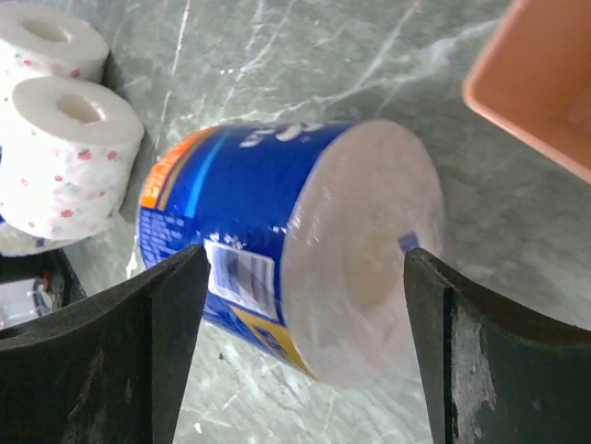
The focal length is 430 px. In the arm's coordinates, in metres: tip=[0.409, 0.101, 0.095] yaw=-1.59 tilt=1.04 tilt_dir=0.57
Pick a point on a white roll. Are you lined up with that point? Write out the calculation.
White roll: at (68, 158)
Spot straight below the gripper: (314, 250)
Offset right in the picture ≈ -0.293 m
Offset up in the picture ≈ 0.036 m
Picture right, in the arm's axes = (cos(yaw), sin(yaw)) = (cos(-1.59), sin(-1.59)) = (-0.019, -1.000)
Picture up, in the arm's axes = (-sin(yaw), cos(yaw)) = (1.000, -0.019)
Move = offset right × picture right + offset up × picture up = -0.293 × (-0.019, -1.000) + 0.036 × (1.000, -0.019) = (0.042, 0.292) m
New position = tip + move = (0.409, 0.101) + (0.042, 0.292) = (0.451, 0.393) m
Length of the move = √(0.042² + 0.292²) = 0.295 m
Lined up (within 0.02 m)? 0.295 ≥ 0.02, so no
